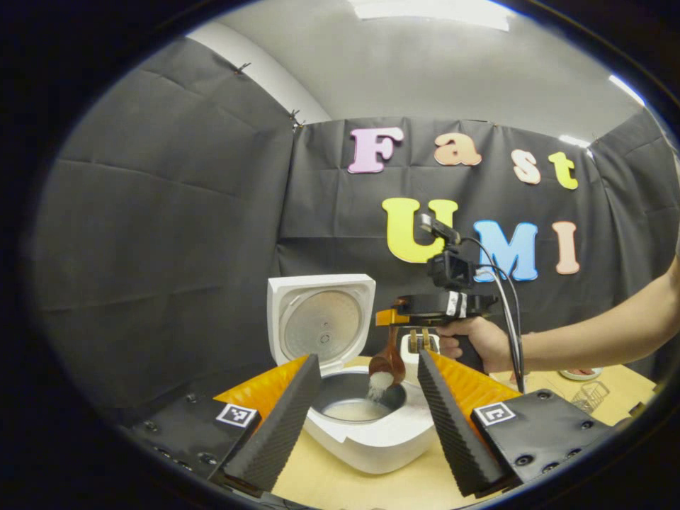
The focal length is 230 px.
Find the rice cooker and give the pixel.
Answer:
(372,442)

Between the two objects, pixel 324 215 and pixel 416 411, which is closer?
pixel 416 411

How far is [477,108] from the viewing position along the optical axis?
5.939ft

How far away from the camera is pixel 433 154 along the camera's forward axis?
1005 millimetres

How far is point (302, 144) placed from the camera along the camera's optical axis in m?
1.21

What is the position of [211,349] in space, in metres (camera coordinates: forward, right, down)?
(0.709, -0.516, 0.409)

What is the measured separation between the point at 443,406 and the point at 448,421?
1.1 cm

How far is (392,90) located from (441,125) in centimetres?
166.5

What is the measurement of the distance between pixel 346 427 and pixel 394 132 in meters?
1.41

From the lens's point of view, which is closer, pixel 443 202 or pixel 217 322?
pixel 217 322

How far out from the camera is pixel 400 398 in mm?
409

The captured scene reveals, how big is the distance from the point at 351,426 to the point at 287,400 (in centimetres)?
32.8

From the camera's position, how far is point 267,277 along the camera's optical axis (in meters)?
1.05

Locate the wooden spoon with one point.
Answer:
(387, 364)

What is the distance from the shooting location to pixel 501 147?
888 mm

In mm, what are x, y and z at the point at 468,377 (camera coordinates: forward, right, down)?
(93, 69, 79)

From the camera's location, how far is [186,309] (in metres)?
0.65

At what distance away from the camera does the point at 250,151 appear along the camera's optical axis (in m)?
0.93

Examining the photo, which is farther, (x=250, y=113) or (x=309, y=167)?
(x=309, y=167)
